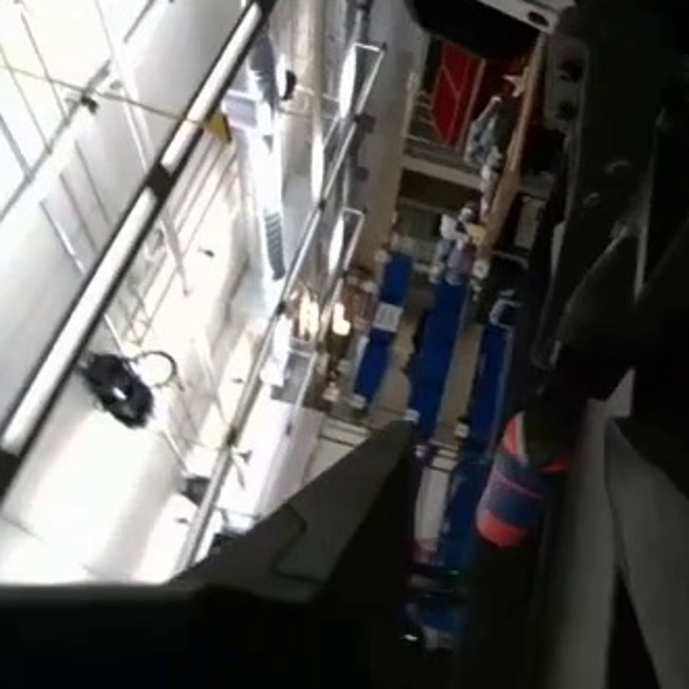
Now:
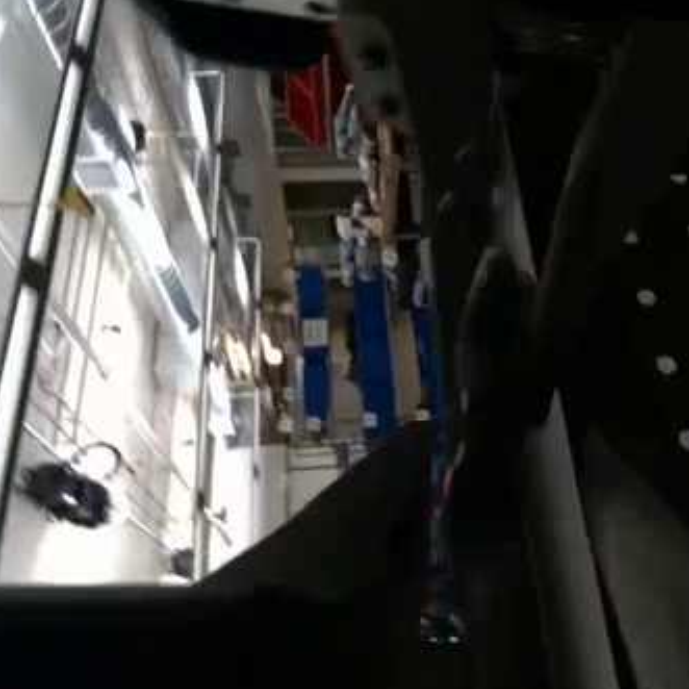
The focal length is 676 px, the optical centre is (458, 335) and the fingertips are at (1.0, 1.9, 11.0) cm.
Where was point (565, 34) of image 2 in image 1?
out of view
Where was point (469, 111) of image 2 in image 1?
[639, 135]
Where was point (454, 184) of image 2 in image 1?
[601, 189]
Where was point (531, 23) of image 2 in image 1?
out of view
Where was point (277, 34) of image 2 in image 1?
[492, 29]
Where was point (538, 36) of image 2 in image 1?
out of view
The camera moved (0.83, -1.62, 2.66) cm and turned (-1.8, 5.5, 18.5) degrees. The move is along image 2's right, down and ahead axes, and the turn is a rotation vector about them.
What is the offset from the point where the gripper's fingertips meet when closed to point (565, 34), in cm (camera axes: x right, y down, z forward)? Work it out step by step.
Same point in image 1: out of view, so can't triangulate
Depth by eye ≈ 13.1 cm
Right of the camera = (x - centre x) * depth / focal length = (565 - 458) * 13.1 / 676 = 2.1 cm
Down from the camera = (y - centre y) * depth / focal length = (34 - 335) * 13.1 / 676 = -5.8 cm
Offset = (right, down, depth) - fingertips = (2.1, -5.8, 13.1) - (1.0, 1.9, 11.0) = (1.1, -7.7, 2.1) cm
Between the fingers? no
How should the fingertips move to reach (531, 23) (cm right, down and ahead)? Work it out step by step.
Same point in image 1: out of view, so can't triangulate
Depth by eye ≈ 13.0 cm
Right of the camera = (x - centre x) * depth / focal length = (531 - 458) * 13.0 / 676 = 1.4 cm
Down from the camera = (y - centre y) * depth / focal length = (23 - 335) * 13.0 / 676 = -6.0 cm
Offset = (right, down, depth) - fingertips = (1.4, -6.0, 13.0) - (1.0, 1.9, 11.0) = (0.4, -7.9, 2.0) cm
Between the fingers? no
